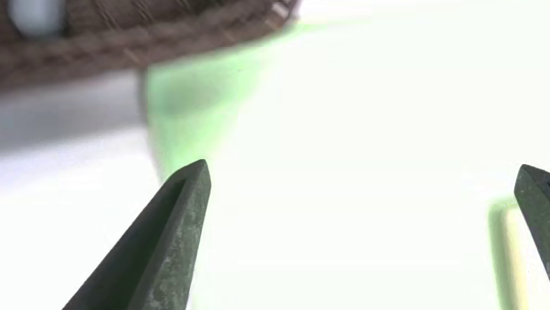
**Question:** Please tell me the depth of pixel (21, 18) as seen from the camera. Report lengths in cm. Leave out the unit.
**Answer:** 26.7

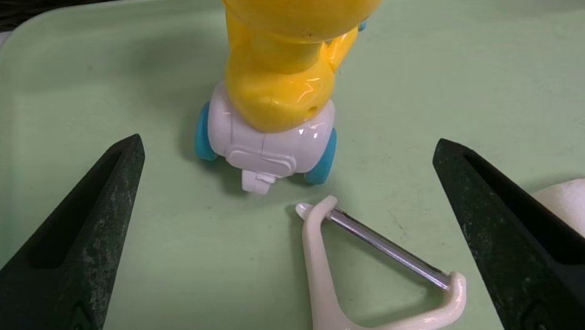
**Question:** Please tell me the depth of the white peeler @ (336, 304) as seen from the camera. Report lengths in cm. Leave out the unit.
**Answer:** 14.0

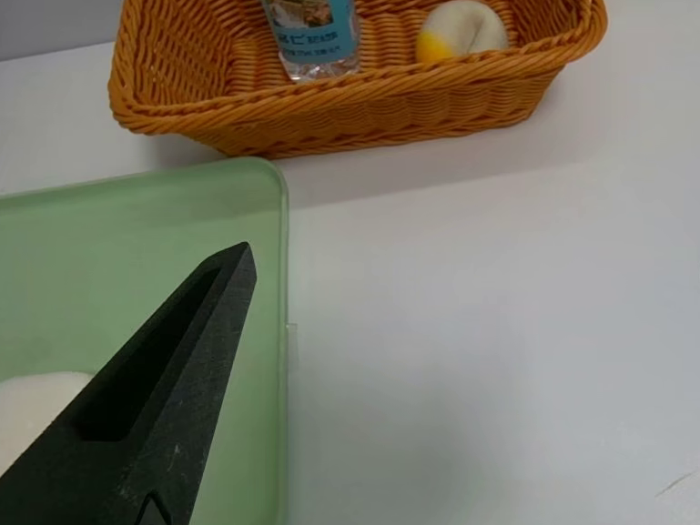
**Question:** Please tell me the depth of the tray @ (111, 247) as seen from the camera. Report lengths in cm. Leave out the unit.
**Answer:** 43.0

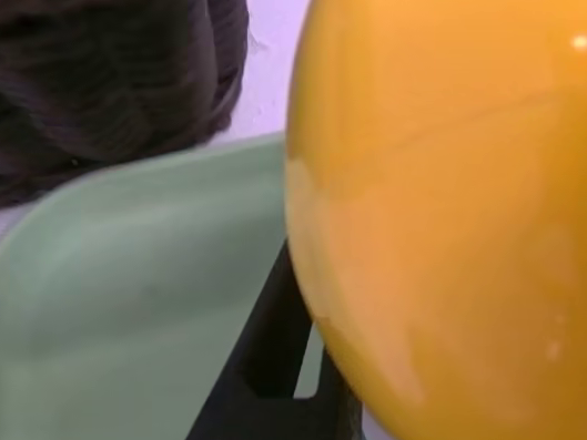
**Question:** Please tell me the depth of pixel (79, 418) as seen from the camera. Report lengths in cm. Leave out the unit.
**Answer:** 17.5

